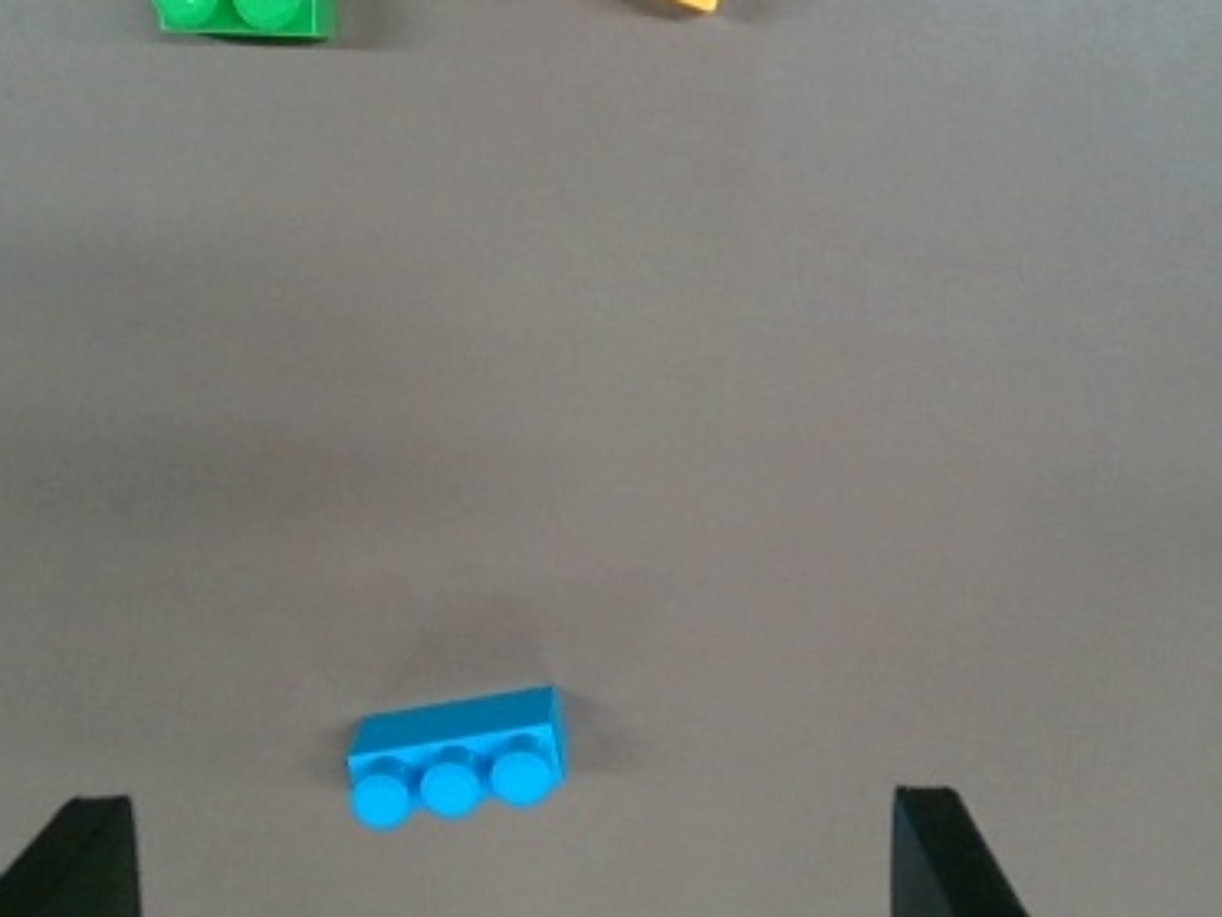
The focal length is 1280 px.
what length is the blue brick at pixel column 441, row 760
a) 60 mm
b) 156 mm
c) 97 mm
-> c
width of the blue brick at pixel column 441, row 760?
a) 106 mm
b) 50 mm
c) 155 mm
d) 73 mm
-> b
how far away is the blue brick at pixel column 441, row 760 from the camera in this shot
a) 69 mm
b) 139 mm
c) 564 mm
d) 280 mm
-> c
